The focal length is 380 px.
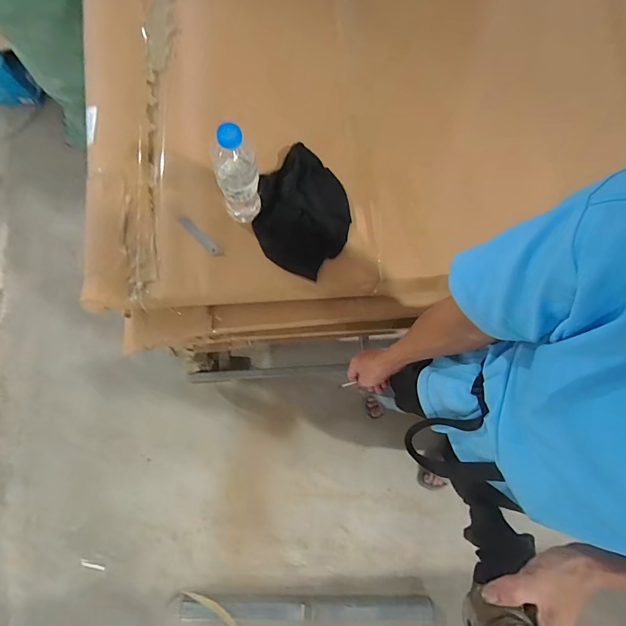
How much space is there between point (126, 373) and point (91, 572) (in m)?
0.66

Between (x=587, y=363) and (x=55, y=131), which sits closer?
(x=587, y=363)

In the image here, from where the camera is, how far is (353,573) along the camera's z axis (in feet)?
4.23

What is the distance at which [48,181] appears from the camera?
155.1 centimetres

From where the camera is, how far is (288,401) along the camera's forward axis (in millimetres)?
1380

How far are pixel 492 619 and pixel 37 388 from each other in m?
1.56

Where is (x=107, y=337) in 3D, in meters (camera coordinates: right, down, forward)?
(-0.753, 0.088, 1.373)

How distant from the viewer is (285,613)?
4.061 feet

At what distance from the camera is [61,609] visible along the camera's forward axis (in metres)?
1.26

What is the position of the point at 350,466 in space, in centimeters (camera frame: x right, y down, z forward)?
(13.6, 54.7, 134.1)

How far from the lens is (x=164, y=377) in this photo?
4.527 feet

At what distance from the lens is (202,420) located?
1.34 meters

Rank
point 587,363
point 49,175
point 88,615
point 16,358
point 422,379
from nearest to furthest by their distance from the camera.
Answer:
point 587,363 → point 422,379 → point 88,615 → point 16,358 → point 49,175

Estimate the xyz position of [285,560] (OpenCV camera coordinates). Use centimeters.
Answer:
(-9.6, 85.2, 129.3)

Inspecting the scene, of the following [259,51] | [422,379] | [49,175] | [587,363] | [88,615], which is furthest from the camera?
[49,175]

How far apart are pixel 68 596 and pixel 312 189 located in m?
1.54

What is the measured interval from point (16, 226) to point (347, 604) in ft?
6.07

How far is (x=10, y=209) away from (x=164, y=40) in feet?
3.82

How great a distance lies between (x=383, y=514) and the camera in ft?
4.32

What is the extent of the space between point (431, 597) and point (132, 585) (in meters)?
1.00

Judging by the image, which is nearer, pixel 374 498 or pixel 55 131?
pixel 374 498

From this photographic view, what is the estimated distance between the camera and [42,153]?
156.7 centimetres

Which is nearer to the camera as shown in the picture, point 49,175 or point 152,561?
point 152,561
